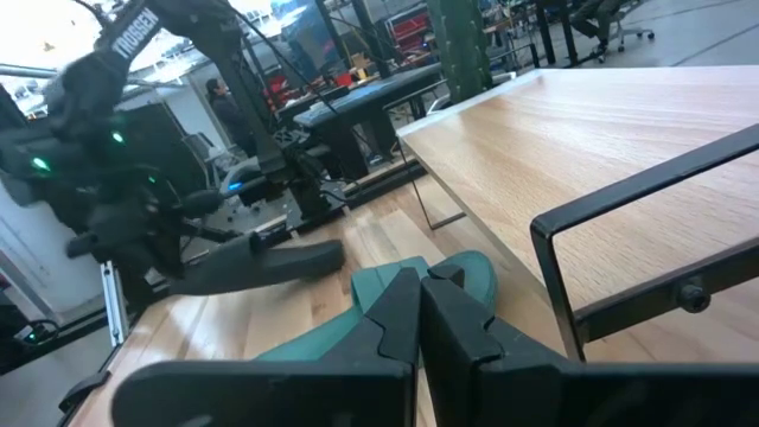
Distance between end-effector fingertips and the teal slide at x=310, y=345?
[a] 29.2 centimetres
[b] 16.7 centimetres
[c] 51.1 centimetres
[d] 9.5 centimetres
[a] 29.2 centimetres

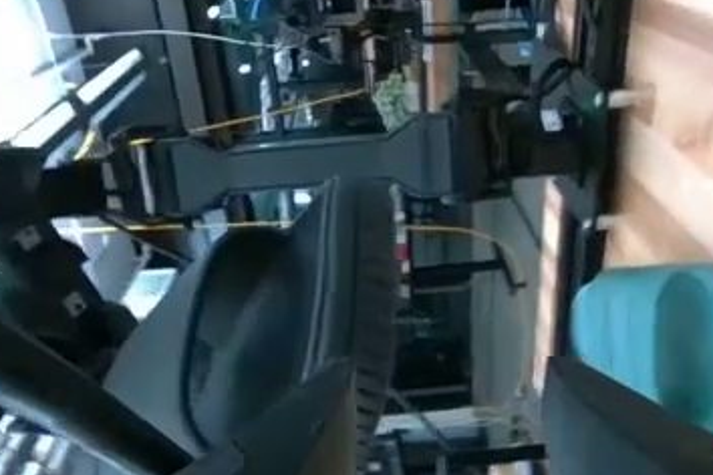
Distance between end-effector fingertips and the teal slide at x=667, y=319?
[a] 58.8 centimetres
[b] 110.9 centimetres
[c] 31.1 centimetres
[c] 31.1 centimetres

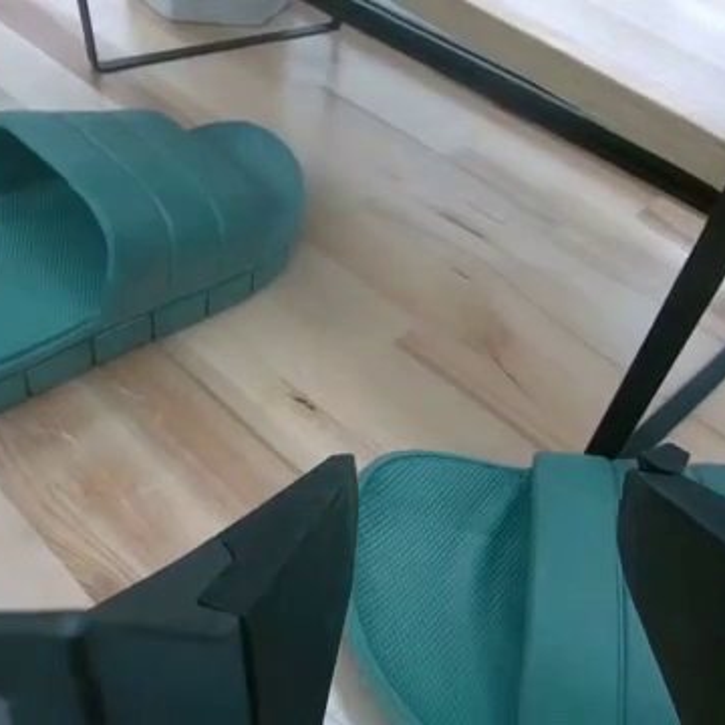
Distance between end-effector fingertips and the wide strap at x=121, y=154?
[a] 23.0 centimetres
[b] 59.3 centimetres
[c] 37.0 centimetres
[d] 14.4 centimetres
[a] 23.0 centimetres

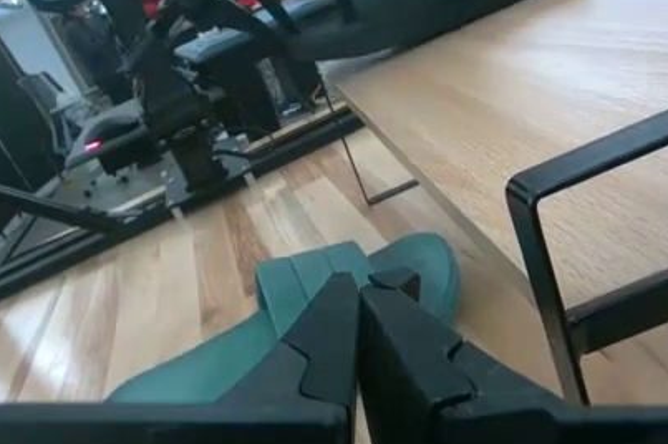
Distance between end-effector fingertips and the teal slide at x=193, y=378?
[a] 40.3 centimetres
[b] 28.4 centimetres
[c] 20.1 centimetres
[b] 28.4 centimetres

